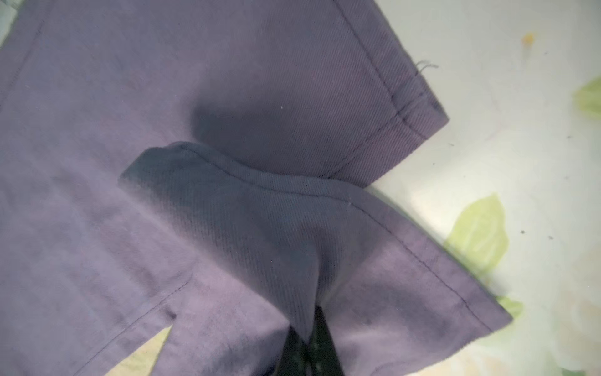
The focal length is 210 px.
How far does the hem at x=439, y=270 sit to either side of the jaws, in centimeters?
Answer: right: 8.1 cm
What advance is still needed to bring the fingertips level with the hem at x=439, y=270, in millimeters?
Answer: 32 mm
